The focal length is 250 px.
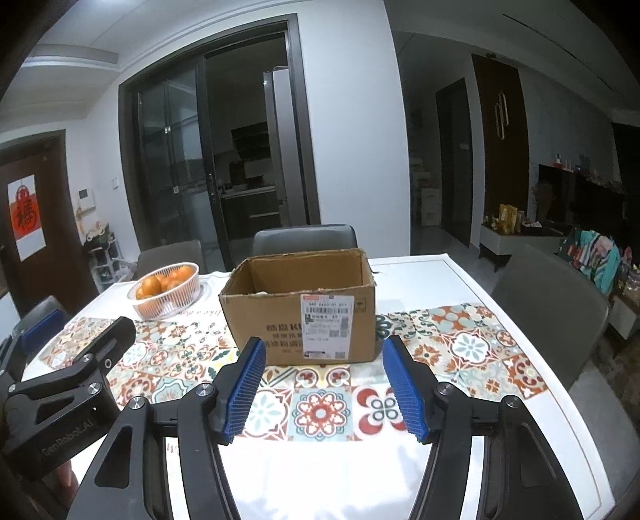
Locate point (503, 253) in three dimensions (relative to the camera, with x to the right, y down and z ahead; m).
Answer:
(1.747, -0.219, 1.923)

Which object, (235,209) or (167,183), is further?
(235,209)

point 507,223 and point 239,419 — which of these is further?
point 507,223

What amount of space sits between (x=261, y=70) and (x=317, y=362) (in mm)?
3452

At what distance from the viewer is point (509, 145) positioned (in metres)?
1.77

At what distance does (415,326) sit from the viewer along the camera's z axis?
0.47 meters

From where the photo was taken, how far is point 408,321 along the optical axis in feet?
1.58

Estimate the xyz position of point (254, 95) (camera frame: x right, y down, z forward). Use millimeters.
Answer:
(-1018, -2655, 2822)

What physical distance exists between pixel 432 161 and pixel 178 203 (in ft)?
11.04

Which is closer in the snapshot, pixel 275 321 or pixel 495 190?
pixel 275 321

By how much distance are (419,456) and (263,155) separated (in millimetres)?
3834

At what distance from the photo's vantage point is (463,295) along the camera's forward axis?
537 mm

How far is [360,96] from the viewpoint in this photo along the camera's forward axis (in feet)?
3.91

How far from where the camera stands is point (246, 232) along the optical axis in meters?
3.54

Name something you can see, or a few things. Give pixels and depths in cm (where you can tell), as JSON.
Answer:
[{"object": "cardboard box", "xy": [298, 308], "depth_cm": 34.7}, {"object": "patterned tablecloth", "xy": [328, 416], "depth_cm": 31.0}, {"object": "table", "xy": [475, 467]}]

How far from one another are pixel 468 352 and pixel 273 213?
335.6 cm

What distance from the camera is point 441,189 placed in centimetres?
321.3

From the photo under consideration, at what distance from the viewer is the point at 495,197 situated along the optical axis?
81.05 inches
